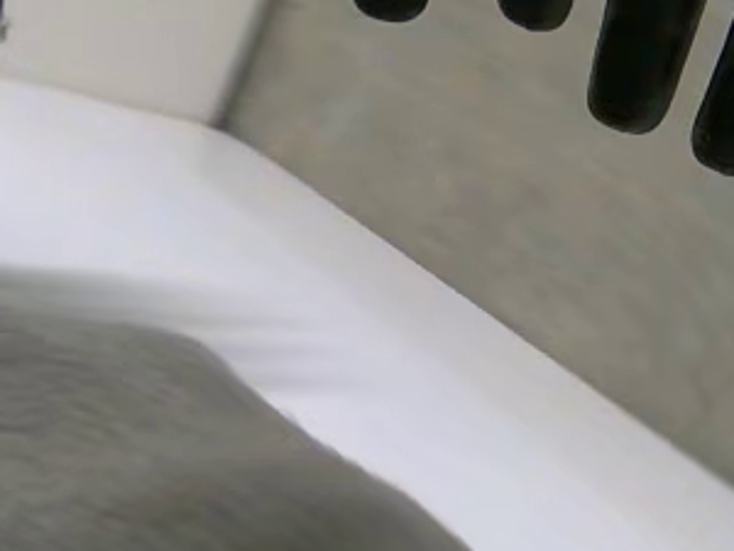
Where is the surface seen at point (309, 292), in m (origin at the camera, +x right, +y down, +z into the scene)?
(-0.036, 0.012, 0.612)

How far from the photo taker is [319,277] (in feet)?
2.13

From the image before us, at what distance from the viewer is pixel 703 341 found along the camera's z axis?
2.168 ft

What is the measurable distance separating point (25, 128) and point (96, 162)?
55 millimetres

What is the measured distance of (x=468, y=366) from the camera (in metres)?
0.62

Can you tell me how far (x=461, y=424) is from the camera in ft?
1.69

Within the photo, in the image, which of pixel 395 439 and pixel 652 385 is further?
pixel 652 385

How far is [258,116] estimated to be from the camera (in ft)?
3.13

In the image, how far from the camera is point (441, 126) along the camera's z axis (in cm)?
81.5

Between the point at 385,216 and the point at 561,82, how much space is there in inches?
7.44

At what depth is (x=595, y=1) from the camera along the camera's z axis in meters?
0.73

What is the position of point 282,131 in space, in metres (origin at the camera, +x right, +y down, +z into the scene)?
(-0.081, -0.136, 0.934)

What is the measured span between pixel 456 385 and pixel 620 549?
0.15m

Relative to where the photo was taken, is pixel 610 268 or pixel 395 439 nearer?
pixel 395 439

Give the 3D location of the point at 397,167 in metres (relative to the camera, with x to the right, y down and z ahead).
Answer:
(0.026, -0.091, 0.840)

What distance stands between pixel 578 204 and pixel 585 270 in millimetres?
50

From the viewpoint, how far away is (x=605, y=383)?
0.70m

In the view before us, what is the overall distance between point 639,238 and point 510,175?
0.12 m

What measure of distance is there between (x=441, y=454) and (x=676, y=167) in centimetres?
32.3

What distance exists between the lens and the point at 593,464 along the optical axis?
556 millimetres
